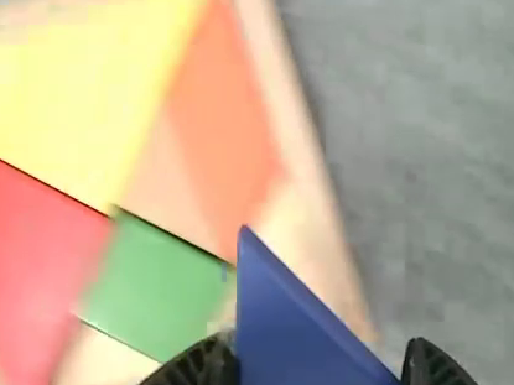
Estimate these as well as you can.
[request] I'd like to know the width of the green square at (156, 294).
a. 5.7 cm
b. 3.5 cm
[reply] b. 3.5 cm
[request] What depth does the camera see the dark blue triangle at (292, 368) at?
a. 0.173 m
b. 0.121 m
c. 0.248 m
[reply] b. 0.121 m
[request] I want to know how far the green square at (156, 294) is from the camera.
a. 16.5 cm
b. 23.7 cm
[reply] a. 16.5 cm
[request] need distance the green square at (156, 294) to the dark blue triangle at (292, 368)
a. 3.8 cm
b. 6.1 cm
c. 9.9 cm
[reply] b. 6.1 cm
